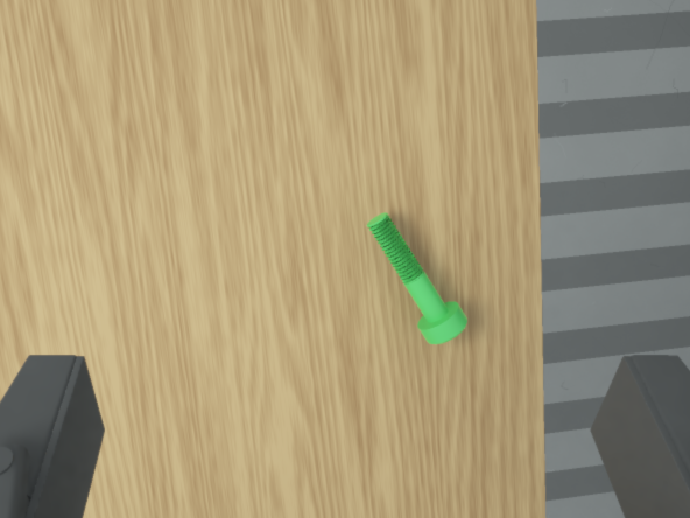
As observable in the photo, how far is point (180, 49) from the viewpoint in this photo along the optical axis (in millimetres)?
260

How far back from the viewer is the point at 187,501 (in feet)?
0.96

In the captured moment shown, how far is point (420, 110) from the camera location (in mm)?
281

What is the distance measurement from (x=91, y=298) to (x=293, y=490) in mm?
119

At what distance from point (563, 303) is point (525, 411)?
5.1cm

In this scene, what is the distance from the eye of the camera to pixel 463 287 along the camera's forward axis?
11.73 inches

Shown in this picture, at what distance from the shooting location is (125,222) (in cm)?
26.7

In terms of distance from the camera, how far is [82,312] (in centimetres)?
27.0

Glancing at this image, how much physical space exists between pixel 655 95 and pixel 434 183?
0.10 meters

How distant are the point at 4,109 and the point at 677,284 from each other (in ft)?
0.95

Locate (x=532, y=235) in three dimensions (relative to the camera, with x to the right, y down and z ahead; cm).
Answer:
(7.9, -1.0, 30.0)

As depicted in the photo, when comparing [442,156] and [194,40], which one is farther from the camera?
[442,156]

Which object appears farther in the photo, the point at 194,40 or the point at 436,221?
the point at 436,221

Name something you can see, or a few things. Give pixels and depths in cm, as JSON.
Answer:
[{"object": "bolt", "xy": [412, 275], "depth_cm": 27.8}]

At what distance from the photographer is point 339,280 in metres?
0.29

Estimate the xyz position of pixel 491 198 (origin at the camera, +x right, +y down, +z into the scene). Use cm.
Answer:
(6.1, -2.5, 29.3)

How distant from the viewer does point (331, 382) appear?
0.29 m
